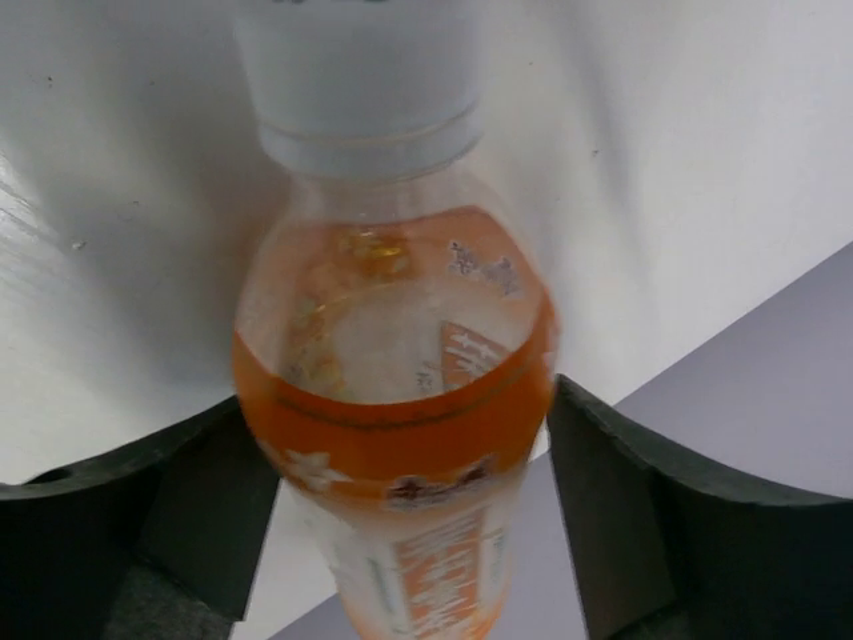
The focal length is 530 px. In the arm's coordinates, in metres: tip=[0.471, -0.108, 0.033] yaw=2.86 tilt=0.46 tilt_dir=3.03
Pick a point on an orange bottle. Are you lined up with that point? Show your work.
Orange bottle: at (395, 336)
Where the gripper would land: (399, 350)
Offset right in the image ≈ -0.012 m
Offset up in the image ≈ 0.040 m
Image right, in the arm's axes = (cos(yaw), sin(yaw)) = (cos(2.86), sin(2.86)) = (-0.961, 0.278)
Image up, in the arm's axes = (-sin(yaw), cos(yaw)) = (-0.278, -0.961)
Move = offset right × image right + offset up × image up = -0.012 × (-0.961, 0.278) + 0.040 × (-0.278, -0.961) = (0.000, -0.042) m
Goal = tip + move = (0.471, -0.108) + (0.000, -0.042) = (0.471, -0.150) m
Length of the move = √(0.000² + (-0.042)²) = 0.042 m
Lined up (within 0.02 m)? 0.042 ≥ 0.02, so no
